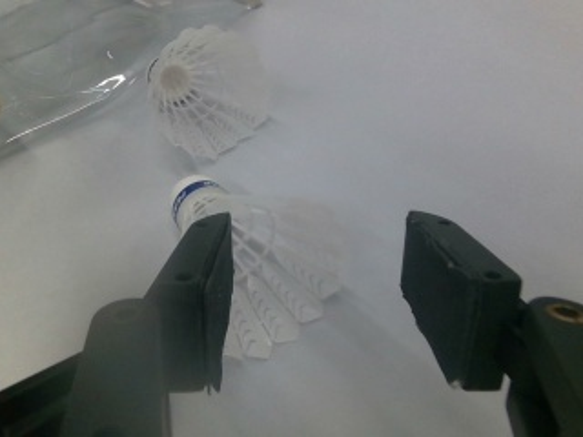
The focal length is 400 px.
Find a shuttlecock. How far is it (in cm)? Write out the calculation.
Pixel: (208, 90)
Endpoints: (179, 37), (238, 143)
Apparent span = sqrt((238 - 179)^2 + (143 - 37)^2) = 121 px
True span: about 5.9 cm
Depth = focal length * true span / apparent span = 400 * 5.9 / 121 = 19.5 cm
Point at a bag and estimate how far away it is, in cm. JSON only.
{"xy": [8, 73], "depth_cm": 30.1}
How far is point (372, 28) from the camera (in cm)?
25.3
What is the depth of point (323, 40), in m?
0.255
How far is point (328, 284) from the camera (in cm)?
15.6
